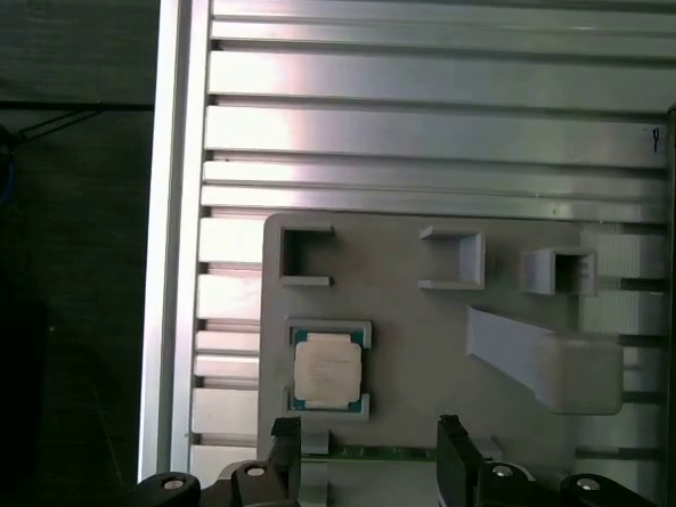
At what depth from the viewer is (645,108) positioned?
0.318 m

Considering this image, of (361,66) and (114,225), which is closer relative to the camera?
(361,66)

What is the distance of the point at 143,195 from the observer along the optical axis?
117.8 centimetres

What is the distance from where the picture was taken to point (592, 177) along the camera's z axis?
12.51 inches

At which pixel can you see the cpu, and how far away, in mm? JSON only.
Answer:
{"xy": [327, 368], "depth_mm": 292}

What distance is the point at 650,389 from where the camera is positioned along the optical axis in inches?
12.28

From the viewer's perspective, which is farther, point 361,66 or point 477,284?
point 361,66

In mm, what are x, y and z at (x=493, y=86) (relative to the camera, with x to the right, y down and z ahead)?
(110, -119, 320)

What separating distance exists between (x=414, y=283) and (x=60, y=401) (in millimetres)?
1193

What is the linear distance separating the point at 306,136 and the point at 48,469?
126.7cm

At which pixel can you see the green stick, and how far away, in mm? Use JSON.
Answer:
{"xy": [379, 449], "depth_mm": 298}

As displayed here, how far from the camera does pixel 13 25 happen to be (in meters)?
1.211

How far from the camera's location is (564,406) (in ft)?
0.551

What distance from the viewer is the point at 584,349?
169 mm

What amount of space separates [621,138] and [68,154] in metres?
1.271

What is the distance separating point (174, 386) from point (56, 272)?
1.058 meters

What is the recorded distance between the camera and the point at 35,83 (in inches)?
47.30

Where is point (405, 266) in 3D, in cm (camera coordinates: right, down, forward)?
(4.6, 0.9, 31.0)

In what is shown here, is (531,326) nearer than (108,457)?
Yes
